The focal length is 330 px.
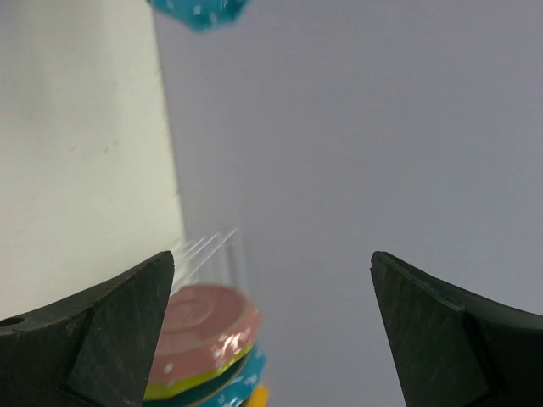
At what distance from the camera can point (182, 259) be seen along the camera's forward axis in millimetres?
670

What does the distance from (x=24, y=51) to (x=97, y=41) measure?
0.439ft

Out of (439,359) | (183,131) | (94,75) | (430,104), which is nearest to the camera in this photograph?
(439,359)

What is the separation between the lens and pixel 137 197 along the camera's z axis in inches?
20.90

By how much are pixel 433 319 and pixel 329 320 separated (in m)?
0.636

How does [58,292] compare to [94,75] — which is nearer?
[58,292]

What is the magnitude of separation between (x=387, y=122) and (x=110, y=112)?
0.457m

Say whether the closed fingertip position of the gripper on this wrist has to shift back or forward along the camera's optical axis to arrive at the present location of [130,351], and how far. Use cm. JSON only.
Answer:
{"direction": "back", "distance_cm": 4.4}

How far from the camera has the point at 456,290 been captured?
0.094m

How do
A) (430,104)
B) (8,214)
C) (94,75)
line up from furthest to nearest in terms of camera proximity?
(430,104) > (94,75) > (8,214)

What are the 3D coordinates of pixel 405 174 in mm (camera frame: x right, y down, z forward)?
(239, -59, 614)

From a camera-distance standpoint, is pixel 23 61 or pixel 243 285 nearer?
pixel 23 61

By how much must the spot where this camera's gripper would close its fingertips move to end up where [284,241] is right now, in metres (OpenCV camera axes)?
(0.020, 0.048, 0.523)

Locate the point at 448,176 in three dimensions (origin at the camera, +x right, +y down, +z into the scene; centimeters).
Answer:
(31.4, -5.3, 60.2)

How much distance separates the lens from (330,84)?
0.606 m

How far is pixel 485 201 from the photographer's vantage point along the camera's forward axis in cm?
59.9

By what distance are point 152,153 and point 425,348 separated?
568 mm

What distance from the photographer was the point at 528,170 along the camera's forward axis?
579 millimetres

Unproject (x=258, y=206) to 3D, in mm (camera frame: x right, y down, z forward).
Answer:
(-34, 1, 666)

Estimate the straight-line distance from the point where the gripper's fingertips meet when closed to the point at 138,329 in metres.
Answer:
0.061

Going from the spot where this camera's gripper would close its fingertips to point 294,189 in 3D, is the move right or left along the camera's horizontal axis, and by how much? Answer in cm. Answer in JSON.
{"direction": "right", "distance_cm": 3.9}

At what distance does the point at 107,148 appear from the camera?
46.1cm

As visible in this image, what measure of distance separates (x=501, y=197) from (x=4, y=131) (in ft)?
2.371

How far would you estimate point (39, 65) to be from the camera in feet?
1.167

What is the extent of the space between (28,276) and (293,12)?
0.567 m

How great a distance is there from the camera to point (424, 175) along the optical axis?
1.997 feet

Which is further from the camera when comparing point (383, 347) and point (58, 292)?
point (383, 347)
